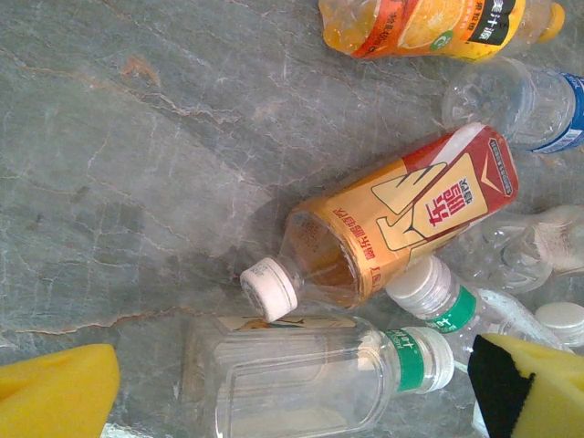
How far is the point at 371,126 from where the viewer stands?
0.851 feet

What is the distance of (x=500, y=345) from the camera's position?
3.18 inches

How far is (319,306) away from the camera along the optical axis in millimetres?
235

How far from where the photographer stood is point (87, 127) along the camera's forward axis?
0.181 m

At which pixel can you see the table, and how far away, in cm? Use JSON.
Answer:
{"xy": [119, 119], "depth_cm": 18.7}

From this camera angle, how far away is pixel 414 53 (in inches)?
9.26

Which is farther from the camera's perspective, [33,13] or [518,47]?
[518,47]

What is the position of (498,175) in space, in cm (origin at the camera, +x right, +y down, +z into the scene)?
(12.9, -2.7, 21.7)

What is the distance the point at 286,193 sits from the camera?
0.752 ft

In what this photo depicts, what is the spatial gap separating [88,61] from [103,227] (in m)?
0.085

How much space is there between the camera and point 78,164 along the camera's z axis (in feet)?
0.588

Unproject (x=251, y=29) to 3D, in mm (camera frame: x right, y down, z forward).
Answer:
(-22, -117, 219)

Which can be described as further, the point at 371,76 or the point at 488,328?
the point at 371,76

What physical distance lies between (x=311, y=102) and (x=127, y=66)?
0.112 metres

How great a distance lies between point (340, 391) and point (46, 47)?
22.2 cm

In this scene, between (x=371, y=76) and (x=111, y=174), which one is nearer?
(x=111, y=174)

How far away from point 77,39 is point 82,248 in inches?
4.14

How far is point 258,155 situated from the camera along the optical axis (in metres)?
0.221
